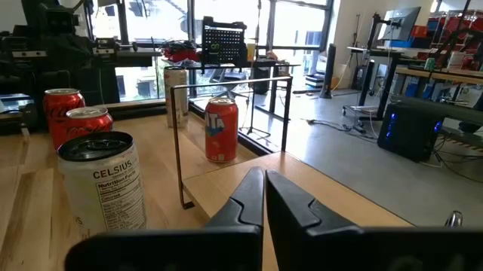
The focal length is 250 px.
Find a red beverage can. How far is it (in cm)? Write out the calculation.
Location: (222, 109)
Edge pixels: (221, 98), (221, 162)
Apparent size = 162 - 98 = 64 px
Actual size: about 12.6 cm
Depth = focal length * actual size / apparent size = 250 * 12.6 / 64 = 49.2 cm
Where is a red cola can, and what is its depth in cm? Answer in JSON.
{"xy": [89, 119], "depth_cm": 35.2}
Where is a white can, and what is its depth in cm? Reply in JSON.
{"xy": [98, 156], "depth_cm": 17.8}
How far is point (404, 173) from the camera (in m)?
2.289
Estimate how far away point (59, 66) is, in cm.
46.5
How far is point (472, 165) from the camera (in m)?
2.494
